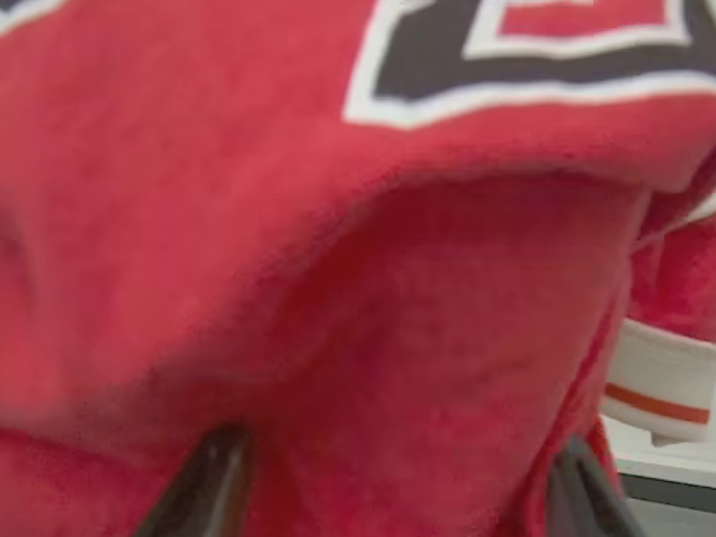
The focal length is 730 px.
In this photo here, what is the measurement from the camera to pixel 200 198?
75mm

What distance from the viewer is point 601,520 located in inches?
3.23

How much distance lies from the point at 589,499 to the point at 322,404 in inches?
1.44

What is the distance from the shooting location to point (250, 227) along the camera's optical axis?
7.1 centimetres

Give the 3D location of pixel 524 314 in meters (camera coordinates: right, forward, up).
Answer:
(0.019, 0.082, -0.006)

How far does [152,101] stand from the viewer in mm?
81

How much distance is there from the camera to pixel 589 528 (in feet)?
0.266

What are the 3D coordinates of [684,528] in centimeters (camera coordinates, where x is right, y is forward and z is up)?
(32.1, 66.0, -25.8)

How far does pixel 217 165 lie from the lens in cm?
7.4

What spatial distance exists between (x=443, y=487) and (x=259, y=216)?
4.6 centimetres

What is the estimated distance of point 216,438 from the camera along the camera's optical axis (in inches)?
3.70

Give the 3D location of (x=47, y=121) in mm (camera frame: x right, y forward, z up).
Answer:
(-34, 82, 16)

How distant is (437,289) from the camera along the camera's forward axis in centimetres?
8.2

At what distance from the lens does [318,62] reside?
0.073 meters

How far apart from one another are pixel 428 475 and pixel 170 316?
0.132ft
